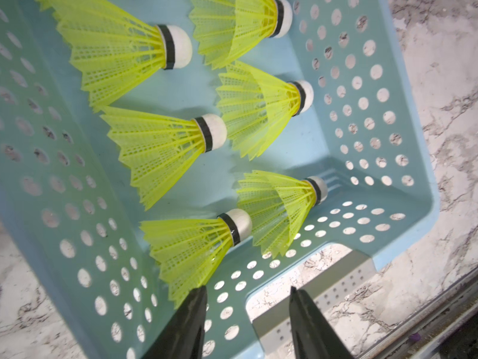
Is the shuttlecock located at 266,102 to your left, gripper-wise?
No
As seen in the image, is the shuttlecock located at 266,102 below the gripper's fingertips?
No
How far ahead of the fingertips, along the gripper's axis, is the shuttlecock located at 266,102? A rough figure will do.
Approx. 96mm
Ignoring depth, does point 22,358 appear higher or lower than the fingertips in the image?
Lower
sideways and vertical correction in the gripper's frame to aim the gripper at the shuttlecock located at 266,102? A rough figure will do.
Right by 15mm; up by 70mm
